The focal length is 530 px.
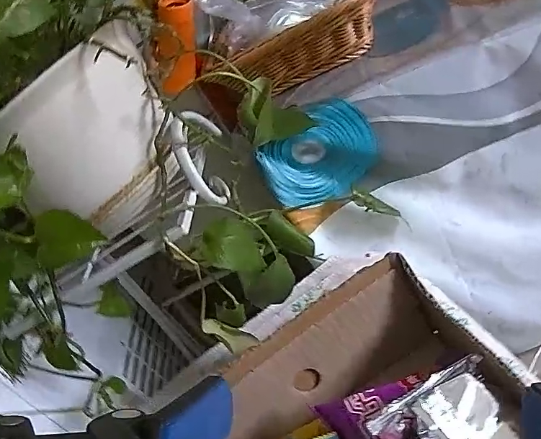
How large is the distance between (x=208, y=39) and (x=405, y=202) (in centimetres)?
24.5

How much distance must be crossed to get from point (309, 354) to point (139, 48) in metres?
0.293

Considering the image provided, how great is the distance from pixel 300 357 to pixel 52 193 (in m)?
0.224

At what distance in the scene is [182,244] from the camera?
39.3 cm

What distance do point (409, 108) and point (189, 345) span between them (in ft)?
1.559

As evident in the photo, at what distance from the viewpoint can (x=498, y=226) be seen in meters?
0.485

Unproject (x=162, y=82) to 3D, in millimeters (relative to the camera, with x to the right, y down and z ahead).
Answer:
(-100, -123, 467)

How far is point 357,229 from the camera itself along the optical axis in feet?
1.623

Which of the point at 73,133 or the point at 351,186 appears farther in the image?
the point at 351,186

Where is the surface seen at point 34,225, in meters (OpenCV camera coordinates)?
(-0.175, 0.002, 0.370)

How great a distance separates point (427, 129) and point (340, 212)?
113 mm

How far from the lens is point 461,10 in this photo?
45.0 cm

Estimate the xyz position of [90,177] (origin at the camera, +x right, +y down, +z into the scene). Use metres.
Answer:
(-0.144, -0.034, 0.408)

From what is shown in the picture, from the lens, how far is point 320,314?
32.6 centimetres

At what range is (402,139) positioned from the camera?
437 mm

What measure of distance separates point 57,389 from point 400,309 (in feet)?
1.341

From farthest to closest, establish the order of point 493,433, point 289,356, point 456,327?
point 289,356
point 456,327
point 493,433

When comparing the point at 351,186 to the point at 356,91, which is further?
the point at 351,186

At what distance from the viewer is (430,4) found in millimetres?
501

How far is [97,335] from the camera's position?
658 millimetres

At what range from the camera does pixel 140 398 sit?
66.5 centimetres

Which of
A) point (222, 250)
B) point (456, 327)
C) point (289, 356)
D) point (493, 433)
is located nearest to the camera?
point (493, 433)
